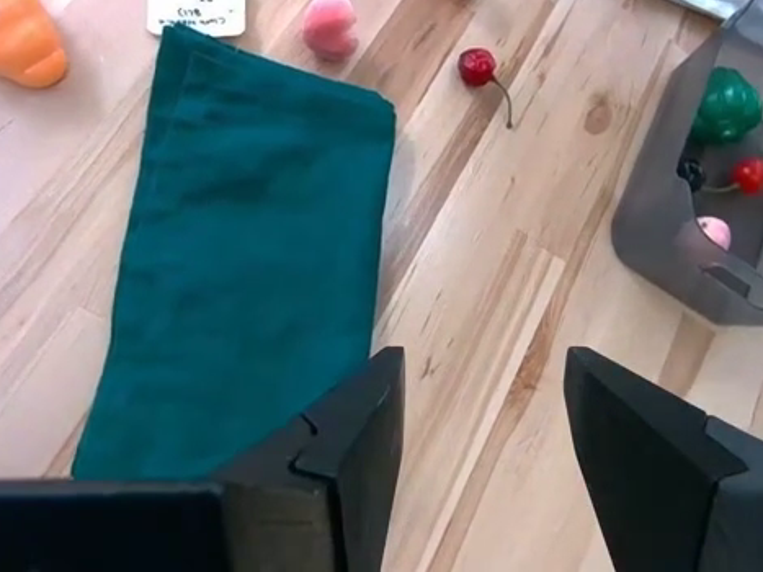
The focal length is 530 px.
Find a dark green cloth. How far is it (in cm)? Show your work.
Location: (249, 285)
Endpoints: (122, 251), (375, 303)
Size in pixels = √((375 − 122)² + (303 − 251)²) = 258 px
Actual size ≈ 12.5 cm
Depth = focal length × actual size ÷ size in pixels = 530 × 12.5 ÷ 258 = 25.7 cm
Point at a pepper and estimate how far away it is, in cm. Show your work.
Location: (727, 116)
Endpoints: (719, 143), (743, 77)
Size in pixels = √((743 − 719)² + (143 − 77)²) = 70 px
Actual size ≈ 4.6 cm
Depth = focal length × actual size ÷ size in pixels = 530 × 4.6 ÷ 70 = 34.8 cm
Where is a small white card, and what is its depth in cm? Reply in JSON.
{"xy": [205, 7], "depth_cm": 29.3}
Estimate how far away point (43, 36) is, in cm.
24.6
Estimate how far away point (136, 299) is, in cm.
25.0
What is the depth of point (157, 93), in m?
0.263
